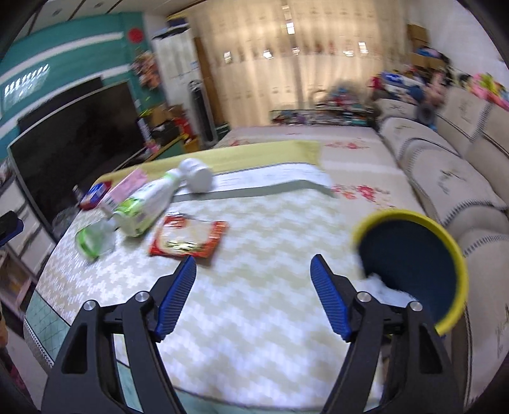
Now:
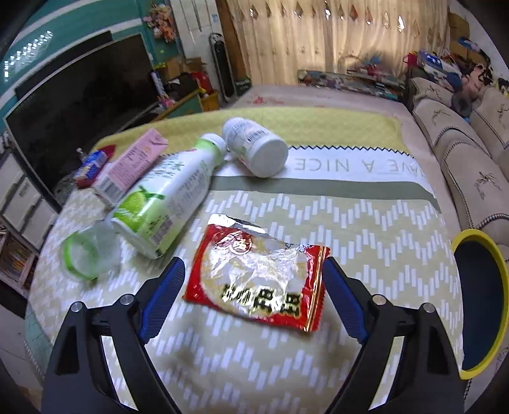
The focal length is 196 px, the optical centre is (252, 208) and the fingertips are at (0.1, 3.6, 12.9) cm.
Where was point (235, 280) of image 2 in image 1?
[174, 239]
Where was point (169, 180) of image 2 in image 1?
[145, 192]
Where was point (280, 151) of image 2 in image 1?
[208, 176]
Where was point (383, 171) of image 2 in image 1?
[279, 177]
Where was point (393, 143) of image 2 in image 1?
[293, 158]
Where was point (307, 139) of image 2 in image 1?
[231, 166]
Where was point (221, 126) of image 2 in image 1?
[179, 164]
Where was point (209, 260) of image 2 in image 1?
[163, 232]
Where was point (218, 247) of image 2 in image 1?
[168, 226]
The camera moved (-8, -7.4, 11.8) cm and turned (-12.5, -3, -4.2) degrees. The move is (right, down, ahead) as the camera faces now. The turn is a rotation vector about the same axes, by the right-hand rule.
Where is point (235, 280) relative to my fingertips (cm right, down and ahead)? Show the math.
Same point in image 1: (174, 239)
Lens distortion: small
Corrected for the turn = (174, 239) rotated by (12.5, 3, 4.2) degrees = (186, 191)
Parallax in y = 191 − 280 = -89 px
Pixels from centre = 191 − 208 = -17 px
Depth = (focal length × move down − pixels from centre × move ahead) / parallax = (196 × (-7.4) − (-17) × 11.8) / (-89) = (-1450.4 − (-200.6)) / (-89) = -1249.8 / (-89) = 14.0 cm
Right of the camera ≈ -1.3 cm
Down from the camera ≈ 5.4 cm
Offset = (right, down, depth) − fingertips = (-1.3, 5.4, 14.0) − (0.1, 3.6, 12.9) = (-1.4, 1.8, 1.1) cm
Between the fingers? no
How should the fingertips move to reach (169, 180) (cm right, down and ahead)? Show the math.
Same point in image 1: (145, 192)
Lens distortion: too large to triangulate
Estimated depth ≈ 16.0 cm
Right of the camera ≈ -7.3 cm
Down from the camera ≈ -2.5 cm
Offset = (right, down, depth) − fingertips = (-7.3, -2.5, 16.0) − (0.1, 3.6, 12.9) = (-7.4, -6.1, 3.1) cm
Between the fingers? no
